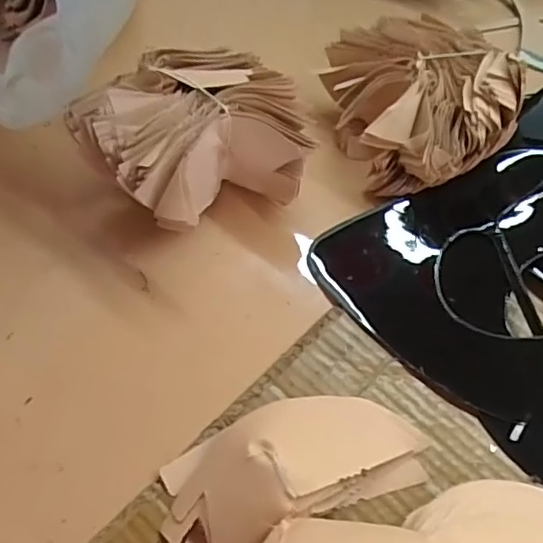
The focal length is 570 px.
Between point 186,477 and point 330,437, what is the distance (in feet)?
0.299

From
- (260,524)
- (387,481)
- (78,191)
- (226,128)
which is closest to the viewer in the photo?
(260,524)

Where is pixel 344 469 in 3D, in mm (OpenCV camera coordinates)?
(43, 116, 335)

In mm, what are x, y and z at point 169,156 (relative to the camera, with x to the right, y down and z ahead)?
(-67, -76, 376)

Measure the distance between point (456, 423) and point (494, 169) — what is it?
0.231 m

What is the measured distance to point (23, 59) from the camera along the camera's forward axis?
1.519 ft

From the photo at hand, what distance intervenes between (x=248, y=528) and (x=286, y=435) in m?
0.054

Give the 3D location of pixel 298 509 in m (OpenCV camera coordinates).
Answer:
(0.015, 0.132, 0.317)

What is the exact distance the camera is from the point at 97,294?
0.411 meters

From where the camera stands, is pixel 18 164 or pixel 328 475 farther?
pixel 18 164

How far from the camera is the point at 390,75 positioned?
45.1 centimetres

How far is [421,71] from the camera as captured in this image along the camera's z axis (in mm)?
437

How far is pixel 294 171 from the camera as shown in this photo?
0.440 metres

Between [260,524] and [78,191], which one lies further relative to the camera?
[78,191]

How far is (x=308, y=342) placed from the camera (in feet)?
1.321

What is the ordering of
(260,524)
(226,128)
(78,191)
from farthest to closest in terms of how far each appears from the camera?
(78,191) > (226,128) > (260,524)

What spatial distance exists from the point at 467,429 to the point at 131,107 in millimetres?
308

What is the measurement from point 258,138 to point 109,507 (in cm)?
27.0

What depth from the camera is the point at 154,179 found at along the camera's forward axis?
1.230 feet

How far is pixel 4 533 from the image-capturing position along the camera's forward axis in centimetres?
33.4

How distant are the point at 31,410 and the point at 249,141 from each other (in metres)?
0.242

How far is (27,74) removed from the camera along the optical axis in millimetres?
461

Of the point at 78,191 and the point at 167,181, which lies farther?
the point at 78,191
